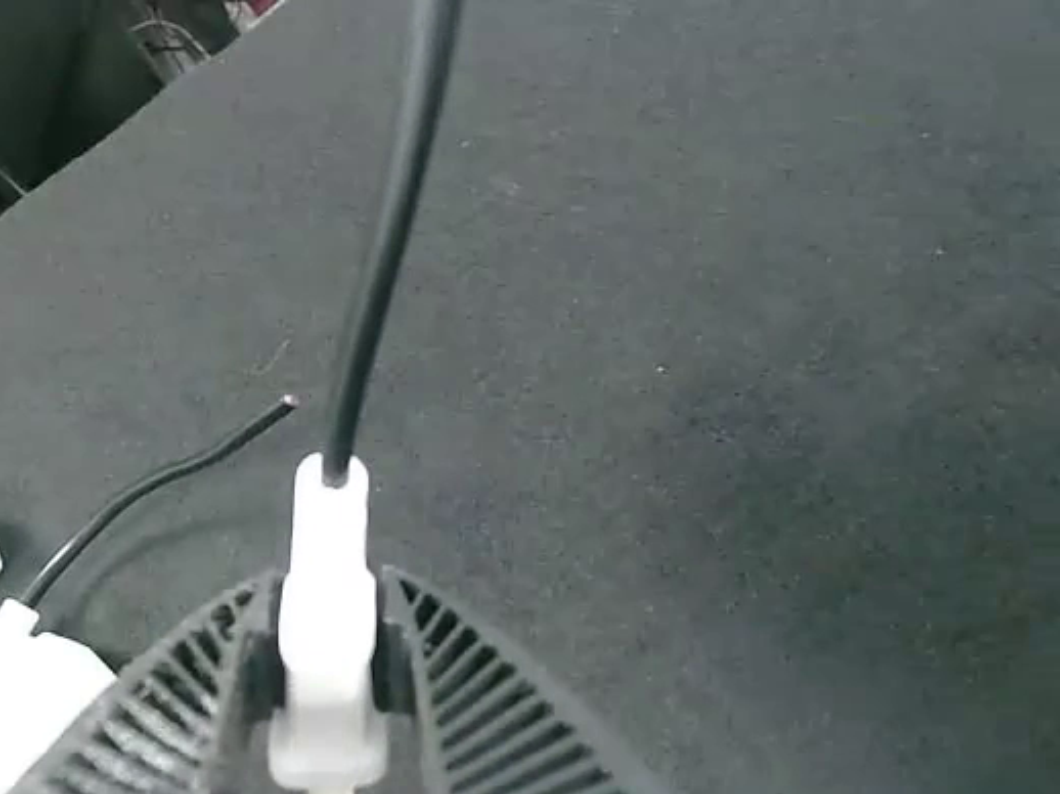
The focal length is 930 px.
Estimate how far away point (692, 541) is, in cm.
21.9
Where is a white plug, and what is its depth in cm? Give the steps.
Pixel: (328, 741)
Endpoints: (279, 638), (375, 638)
Apparent size = 375 - 279 = 96 px
Physical size ≈ 1.3 cm
Distance = focal length · physical size / apparent size = 930 · 1.3 / 96 = 12.6 cm
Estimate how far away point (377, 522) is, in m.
0.26
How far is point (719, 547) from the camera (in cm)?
21.6
